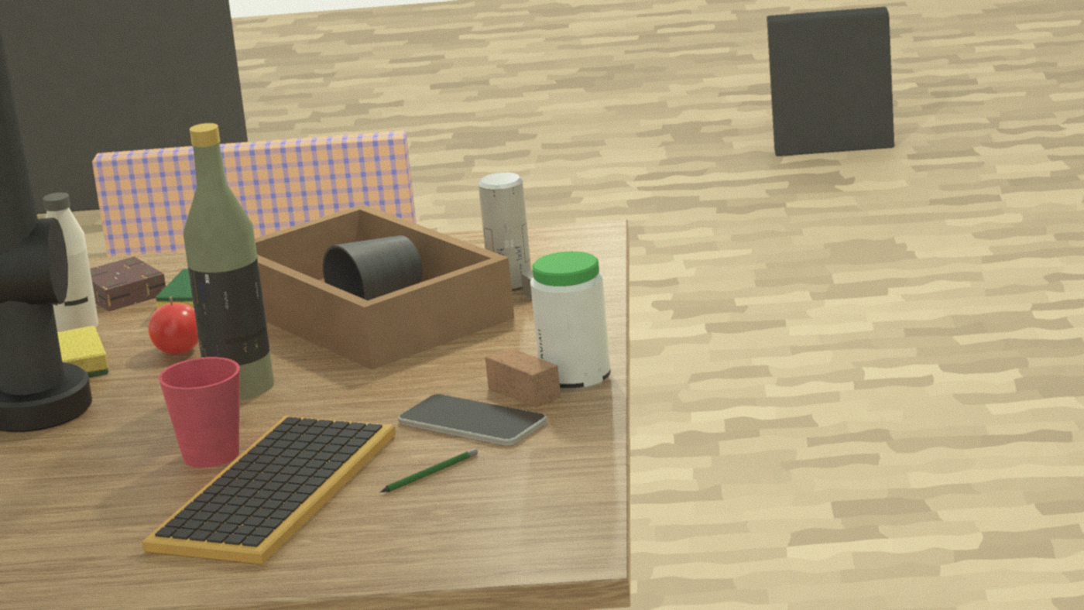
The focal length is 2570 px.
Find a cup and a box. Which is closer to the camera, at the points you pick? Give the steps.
Cup: at (204, 409), depth ≈ 262.3 cm
Box: at (125, 283), depth ≈ 311.8 cm
Depths: 262.3 < 311.8
Closer: cup
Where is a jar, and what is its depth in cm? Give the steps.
Pixel: (571, 318)
Edge pixels: (564, 252), (576, 390)
Size in pixels = √((576 - 564)² + (390 - 252)²) = 139 px
Physical size ≈ 14.8 cm
Distance = focal length × physical size / size in pixels = 2570 × 14.8 / 139 = 273.6 cm
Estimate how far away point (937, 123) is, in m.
5.966
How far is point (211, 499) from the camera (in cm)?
254.5
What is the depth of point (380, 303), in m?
2.852
